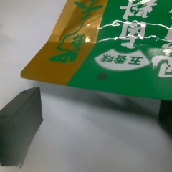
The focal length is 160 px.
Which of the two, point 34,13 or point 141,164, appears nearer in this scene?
point 141,164

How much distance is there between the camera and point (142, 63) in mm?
111

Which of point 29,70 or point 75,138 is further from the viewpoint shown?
point 29,70

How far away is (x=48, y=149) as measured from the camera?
0.400 ft

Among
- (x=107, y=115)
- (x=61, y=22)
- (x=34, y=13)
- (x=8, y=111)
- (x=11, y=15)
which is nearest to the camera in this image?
(x=8, y=111)

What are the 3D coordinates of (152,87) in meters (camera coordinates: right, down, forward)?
(0.043, 0.001, 0.100)

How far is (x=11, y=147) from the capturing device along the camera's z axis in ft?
0.22

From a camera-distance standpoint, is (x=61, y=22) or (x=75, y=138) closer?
(x=75, y=138)

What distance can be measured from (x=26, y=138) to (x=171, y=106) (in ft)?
0.24

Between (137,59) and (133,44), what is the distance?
1.5 cm

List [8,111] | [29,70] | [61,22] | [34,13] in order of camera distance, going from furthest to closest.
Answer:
[34,13], [61,22], [29,70], [8,111]

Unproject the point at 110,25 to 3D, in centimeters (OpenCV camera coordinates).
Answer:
(2.2, -5.3, 13.5)

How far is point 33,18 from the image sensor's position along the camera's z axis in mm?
205

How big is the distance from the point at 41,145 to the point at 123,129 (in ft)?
0.22

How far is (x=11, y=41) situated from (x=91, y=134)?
0.538 feet

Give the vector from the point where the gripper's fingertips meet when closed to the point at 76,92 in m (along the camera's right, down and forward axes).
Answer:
(-0.017, -0.001, 0.021)

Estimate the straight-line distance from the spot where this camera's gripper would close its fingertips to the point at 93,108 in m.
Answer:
0.01

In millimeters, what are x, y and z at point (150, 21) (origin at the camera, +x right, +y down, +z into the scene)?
(49, -49, 119)

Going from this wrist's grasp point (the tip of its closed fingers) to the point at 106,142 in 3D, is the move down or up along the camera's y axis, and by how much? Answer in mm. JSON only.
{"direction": "down", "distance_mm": 33}

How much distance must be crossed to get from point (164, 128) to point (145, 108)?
0.056 ft

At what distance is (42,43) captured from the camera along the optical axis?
0.581 feet

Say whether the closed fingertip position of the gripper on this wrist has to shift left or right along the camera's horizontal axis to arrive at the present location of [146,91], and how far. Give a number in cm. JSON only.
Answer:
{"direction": "right", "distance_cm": 2.9}

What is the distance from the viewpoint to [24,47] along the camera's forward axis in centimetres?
18.6

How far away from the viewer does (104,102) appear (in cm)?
12.0

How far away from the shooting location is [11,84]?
0.17 metres

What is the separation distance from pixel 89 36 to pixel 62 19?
0.05m

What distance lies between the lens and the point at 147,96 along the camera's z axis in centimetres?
9.2
